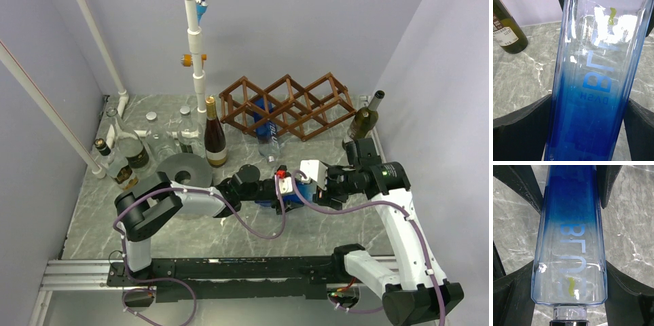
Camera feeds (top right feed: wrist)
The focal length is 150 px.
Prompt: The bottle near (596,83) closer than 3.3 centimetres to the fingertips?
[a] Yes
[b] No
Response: b

